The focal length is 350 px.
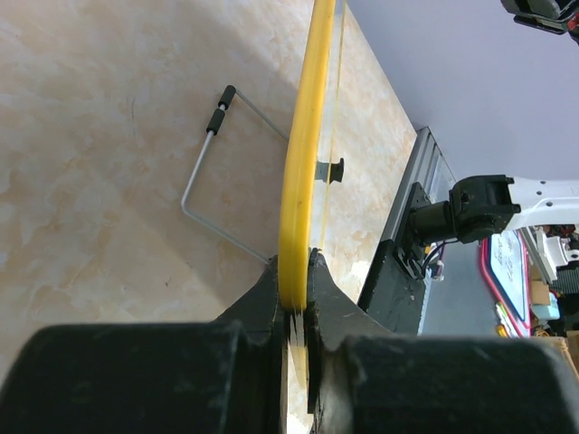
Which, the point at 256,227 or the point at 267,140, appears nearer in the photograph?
the point at 256,227

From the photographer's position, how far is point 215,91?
0.338 metres

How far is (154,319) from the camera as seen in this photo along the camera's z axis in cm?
24.0

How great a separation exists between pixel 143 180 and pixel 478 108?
2.242 feet

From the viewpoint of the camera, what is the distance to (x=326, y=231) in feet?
1.362

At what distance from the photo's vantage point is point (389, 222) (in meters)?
0.546

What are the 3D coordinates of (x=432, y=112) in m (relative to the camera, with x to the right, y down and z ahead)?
(0.294, -0.223, 0.745)

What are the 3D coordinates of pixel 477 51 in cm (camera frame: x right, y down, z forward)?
(33.9, -30.7, 64.7)

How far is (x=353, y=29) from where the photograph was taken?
635 mm

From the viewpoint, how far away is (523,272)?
1.081 meters

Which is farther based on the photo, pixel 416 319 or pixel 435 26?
pixel 435 26

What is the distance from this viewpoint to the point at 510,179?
18.81 inches

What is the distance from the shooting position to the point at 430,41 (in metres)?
0.665

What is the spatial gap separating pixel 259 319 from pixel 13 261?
0.182 meters

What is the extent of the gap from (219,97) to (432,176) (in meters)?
0.529

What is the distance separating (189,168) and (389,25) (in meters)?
0.575

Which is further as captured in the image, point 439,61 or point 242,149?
point 439,61

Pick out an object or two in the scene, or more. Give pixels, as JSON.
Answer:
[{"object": "wire stand", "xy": [216, 120]}]
